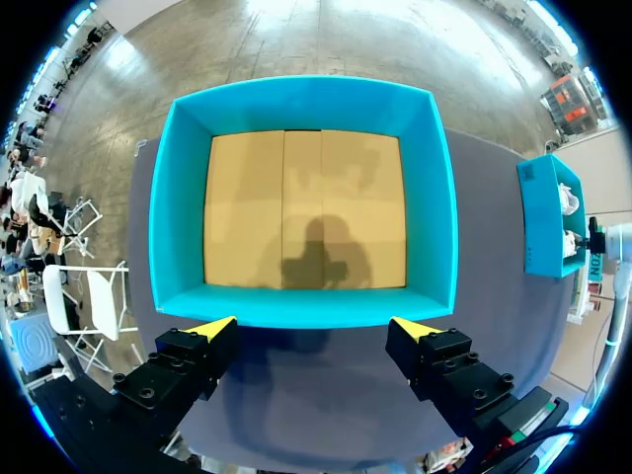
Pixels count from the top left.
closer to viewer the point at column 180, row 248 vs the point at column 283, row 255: The point at column 180, row 248.
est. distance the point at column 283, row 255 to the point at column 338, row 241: 91 millimeters.
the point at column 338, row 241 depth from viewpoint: 339 millimeters.
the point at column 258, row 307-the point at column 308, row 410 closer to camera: The point at column 258, row 307.
